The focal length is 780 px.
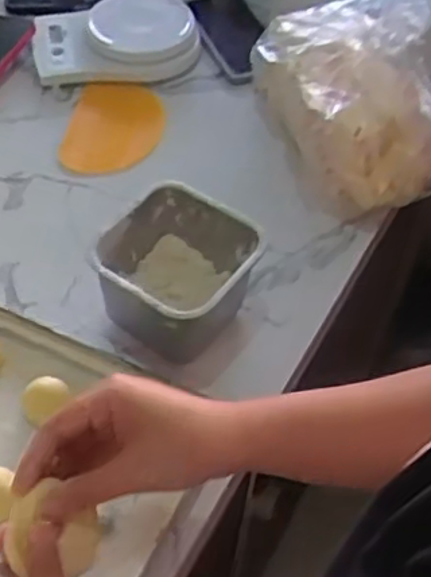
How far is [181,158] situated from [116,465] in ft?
1.45

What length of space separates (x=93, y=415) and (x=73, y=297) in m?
0.26

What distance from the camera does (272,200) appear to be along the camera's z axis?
30.25 inches

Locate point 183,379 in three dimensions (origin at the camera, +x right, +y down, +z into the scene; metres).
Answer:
(-0.026, 0.075, 0.644)

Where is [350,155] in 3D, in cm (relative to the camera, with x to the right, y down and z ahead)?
(12.0, -11.9, 71.0)

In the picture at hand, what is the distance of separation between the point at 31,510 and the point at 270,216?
1.351ft

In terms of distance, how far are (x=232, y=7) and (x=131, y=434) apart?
0.67 meters

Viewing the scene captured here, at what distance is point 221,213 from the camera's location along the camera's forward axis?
64.5 centimetres

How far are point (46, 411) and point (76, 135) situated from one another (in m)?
0.34

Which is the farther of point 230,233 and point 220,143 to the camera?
point 220,143

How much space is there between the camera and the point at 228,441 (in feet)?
1.44

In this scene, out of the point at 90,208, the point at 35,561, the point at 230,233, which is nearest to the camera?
the point at 35,561

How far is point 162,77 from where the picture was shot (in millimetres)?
858

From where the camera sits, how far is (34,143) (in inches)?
31.87

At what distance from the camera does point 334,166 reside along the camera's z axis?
2.331ft

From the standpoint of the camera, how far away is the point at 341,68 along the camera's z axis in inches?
28.13

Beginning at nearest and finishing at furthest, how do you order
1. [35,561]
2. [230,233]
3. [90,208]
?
1. [35,561]
2. [230,233]
3. [90,208]

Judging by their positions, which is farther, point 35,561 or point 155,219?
point 155,219

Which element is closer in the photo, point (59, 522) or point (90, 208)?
point (59, 522)

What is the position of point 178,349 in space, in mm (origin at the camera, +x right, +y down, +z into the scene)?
(-32, 53, 677)

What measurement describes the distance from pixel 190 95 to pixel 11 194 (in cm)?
23.2

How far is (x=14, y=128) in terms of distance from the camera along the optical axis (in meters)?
0.82

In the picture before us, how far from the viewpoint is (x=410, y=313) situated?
4.137ft
